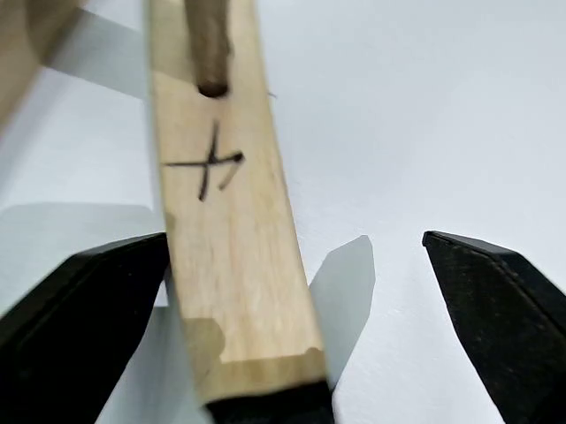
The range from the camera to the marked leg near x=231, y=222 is 7.5 centimetres.
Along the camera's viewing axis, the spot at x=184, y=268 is 6.9 centimetres out.
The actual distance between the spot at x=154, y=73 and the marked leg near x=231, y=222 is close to 5.3 centimetres.
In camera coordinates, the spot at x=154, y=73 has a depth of 8.2 centimetres.
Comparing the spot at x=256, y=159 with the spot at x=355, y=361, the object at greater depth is the spot at x=355, y=361.
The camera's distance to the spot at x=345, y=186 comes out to 12.1 centimetres.
